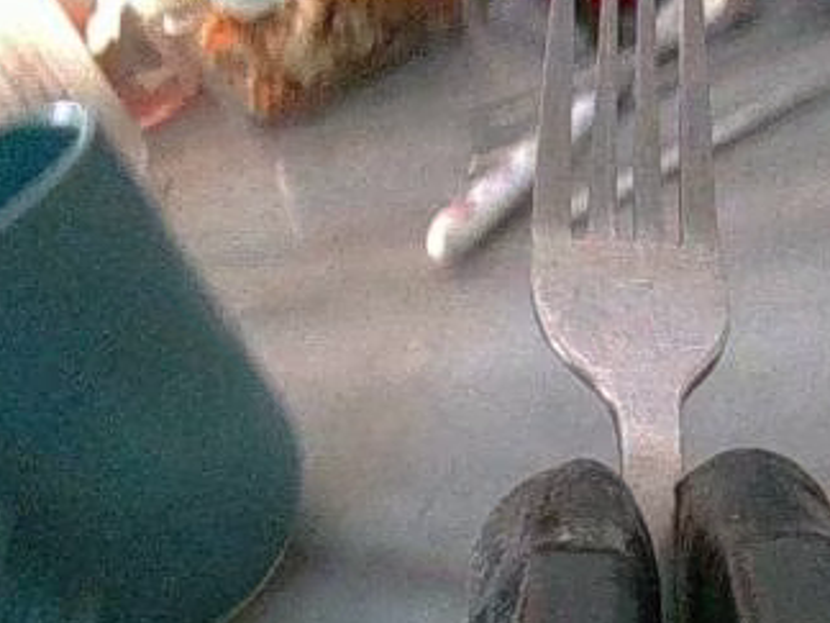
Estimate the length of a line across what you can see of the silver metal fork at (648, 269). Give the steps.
Physical span ≈ 2.2 cm
Edges: (534, 279), (718, 264)
Span in pixels = √((718 - 534)² + (279 - 264)²) = 185 px
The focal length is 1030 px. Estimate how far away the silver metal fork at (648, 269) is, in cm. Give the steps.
Depth = focal length · physical span / span in pixels = 1030 · 2.2 / 185 = 12.2 cm
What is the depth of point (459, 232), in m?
0.296
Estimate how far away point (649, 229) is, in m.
0.125
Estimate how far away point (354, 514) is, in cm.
23.0
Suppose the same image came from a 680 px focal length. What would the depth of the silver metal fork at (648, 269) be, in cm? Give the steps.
Depth = focal length · physical span / span in pixels = 680 · 2.2 / 185 = 8.1 cm
